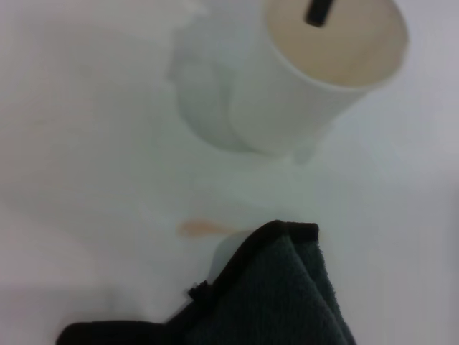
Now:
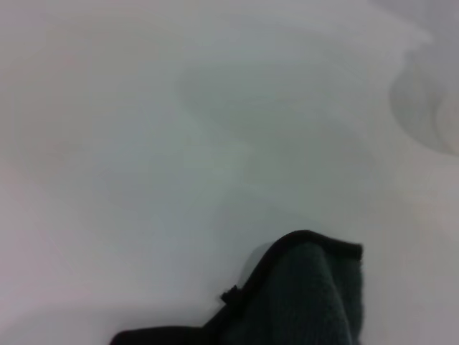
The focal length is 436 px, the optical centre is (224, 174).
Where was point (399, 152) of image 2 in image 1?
[196, 163]
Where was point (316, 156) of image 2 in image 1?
[94, 191]
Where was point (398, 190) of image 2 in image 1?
[198, 212]
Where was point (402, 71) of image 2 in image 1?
[191, 58]
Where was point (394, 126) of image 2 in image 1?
[187, 131]
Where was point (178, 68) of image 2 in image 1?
out of view
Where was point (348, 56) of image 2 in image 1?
[123, 48]
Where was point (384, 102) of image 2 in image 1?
[173, 102]
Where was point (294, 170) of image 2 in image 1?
[66, 218]
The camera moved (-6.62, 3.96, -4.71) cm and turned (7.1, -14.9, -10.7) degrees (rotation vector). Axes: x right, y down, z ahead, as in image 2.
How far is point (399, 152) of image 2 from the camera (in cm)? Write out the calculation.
In image 1: (196, 163)
Lens distortion: small
With the camera's turn undone = (196, 163) rotated by (-7.1, 14.9, 10.7) degrees = (308, 223)
Disparity in x = 308 - 399 = -91 px
Pixels from centre = 308 - 224 = 84 px
Depth = (focal length * move right - pixels from centre * move ahead) / disparity = (436 * (-6.62) - 84 * (-4.71)) / (-91) = (-2886.32 - (-395.64)) / (-91) = -2490.68 / (-91) = 27.4 cm
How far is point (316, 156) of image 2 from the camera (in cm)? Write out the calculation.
In image 1: (94, 191)
Lens distortion: small
With the camera's turn undone = (94, 191) rotated by (-7.1, 14.9, 10.7) degrees = (204, 230)
Disparity in x = 204 - 316 = -112 px
Pixels from centre = 204 - 224 = -20 px
Depth = (focal length * move right - pixels from centre * move ahead) / disparity = (436 * (-6.62) - (-20) * (-4.71)) / (-112) = (-2886.32 - 94.2) / (-112) = -2980.52 / (-112) = 26.6 cm
